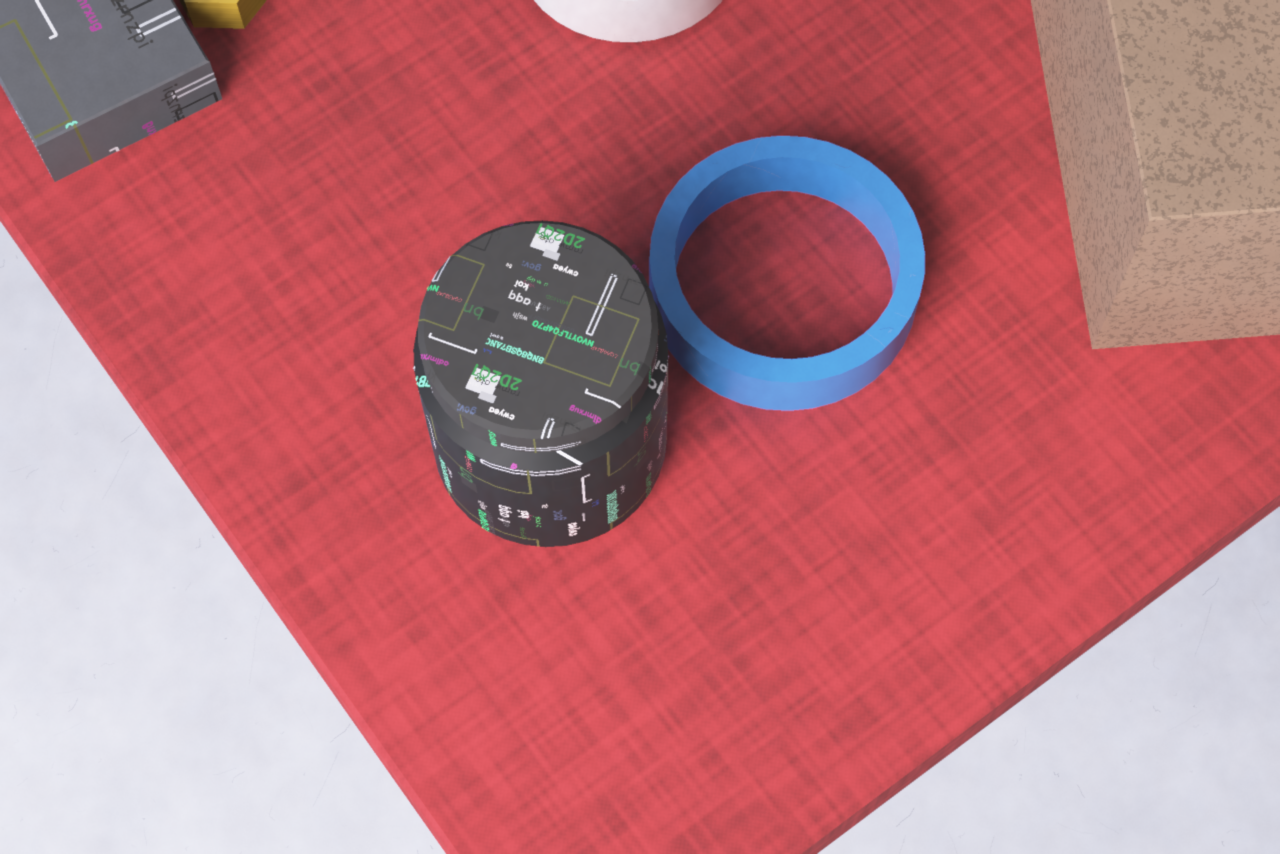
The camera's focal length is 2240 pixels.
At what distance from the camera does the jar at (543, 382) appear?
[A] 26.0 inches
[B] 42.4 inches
[A]
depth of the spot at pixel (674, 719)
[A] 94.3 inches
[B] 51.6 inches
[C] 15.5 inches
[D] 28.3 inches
[D]
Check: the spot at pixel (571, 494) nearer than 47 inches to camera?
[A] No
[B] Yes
[B]
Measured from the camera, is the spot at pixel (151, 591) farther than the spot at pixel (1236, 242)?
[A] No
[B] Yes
[B]
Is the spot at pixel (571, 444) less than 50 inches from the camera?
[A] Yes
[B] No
[A]
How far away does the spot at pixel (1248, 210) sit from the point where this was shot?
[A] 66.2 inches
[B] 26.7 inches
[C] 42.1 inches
[B]
